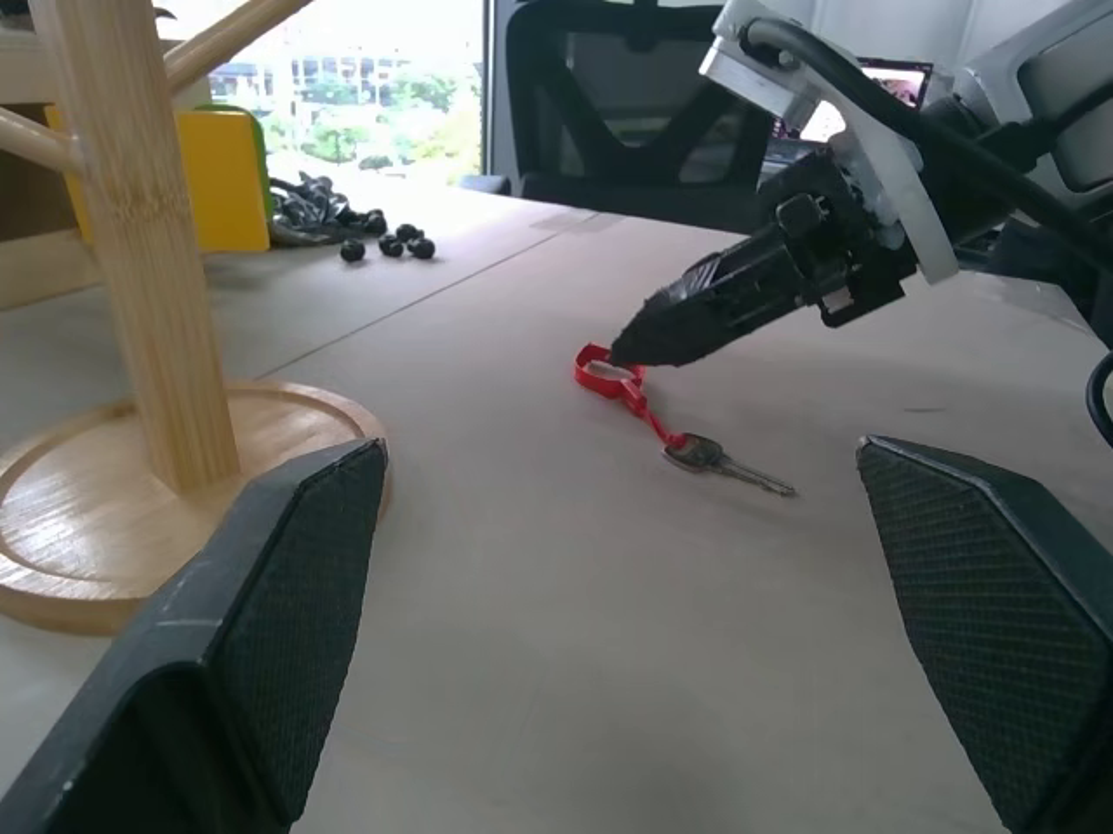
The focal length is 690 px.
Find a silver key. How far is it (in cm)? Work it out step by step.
Pixel: (701, 456)
Endpoints: (673, 446), (790, 485)
Span in pixels = sqrt((790 - 673)**2 + (485 - 446)**2) = 123 px
True span ~ 4.6 cm
Depth = focal length * true span / span in pixels = 690 * 4.6 / 123 = 25.8 cm
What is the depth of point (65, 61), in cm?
15.4
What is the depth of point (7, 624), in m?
0.173
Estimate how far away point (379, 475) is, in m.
0.101
